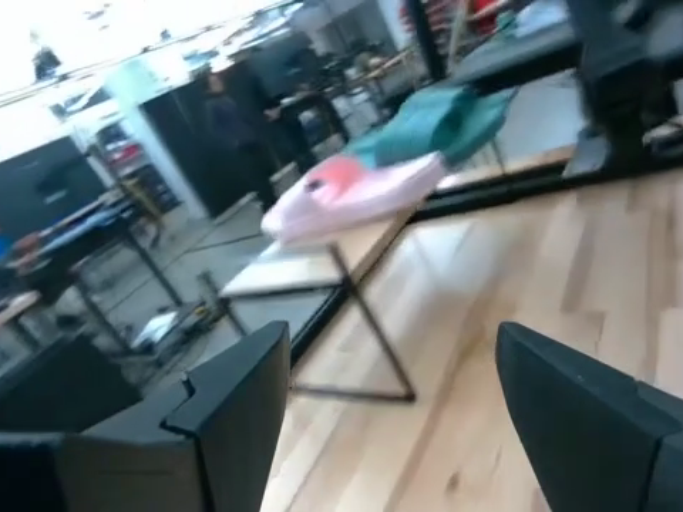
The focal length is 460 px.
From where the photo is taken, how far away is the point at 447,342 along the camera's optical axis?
0.496m

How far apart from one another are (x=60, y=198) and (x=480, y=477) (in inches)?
125.23

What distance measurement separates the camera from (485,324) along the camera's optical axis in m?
0.492

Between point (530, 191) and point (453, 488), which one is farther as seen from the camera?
point (530, 191)

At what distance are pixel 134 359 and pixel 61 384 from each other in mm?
789

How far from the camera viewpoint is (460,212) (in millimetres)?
767

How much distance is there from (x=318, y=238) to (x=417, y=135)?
6.27 inches

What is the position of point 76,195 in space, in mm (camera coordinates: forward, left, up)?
(2950, 1680, 383)

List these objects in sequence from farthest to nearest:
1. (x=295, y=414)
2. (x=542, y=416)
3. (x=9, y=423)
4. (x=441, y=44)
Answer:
1. (x=9, y=423)
2. (x=441, y=44)
3. (x=295, y=414)
4. (x=542, y=416)

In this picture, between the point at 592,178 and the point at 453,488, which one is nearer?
the point at 453,488

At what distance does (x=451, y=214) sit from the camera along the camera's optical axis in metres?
0.777

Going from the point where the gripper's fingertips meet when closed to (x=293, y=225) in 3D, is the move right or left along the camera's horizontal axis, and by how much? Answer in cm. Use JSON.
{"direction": "left", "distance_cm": 6.6}

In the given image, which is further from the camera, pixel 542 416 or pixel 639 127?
pixel 639 127

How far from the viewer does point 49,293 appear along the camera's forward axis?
9.139 feet

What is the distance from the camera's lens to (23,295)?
2610mm

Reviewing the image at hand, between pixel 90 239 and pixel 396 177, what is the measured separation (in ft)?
9.695

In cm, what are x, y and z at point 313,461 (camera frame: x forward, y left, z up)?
(44.3, 2.6, -19.9)

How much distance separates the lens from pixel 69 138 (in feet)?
9.677

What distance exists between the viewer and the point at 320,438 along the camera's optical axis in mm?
466

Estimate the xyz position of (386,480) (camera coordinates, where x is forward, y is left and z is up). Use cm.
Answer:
(38.3, -3.8, -18.8)

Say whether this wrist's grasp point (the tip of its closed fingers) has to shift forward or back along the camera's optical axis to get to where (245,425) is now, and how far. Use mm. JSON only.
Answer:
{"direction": "back", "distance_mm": 35}

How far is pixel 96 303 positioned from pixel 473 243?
3021 millimetres

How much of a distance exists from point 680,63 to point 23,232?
3.135m

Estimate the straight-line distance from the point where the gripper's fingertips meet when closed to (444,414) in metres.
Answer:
0.338

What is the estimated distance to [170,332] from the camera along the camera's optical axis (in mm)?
3110

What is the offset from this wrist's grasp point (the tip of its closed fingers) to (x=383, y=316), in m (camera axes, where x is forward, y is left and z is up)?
(0.497, -0.043, -0.059)

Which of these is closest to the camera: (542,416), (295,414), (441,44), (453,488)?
(542,416)
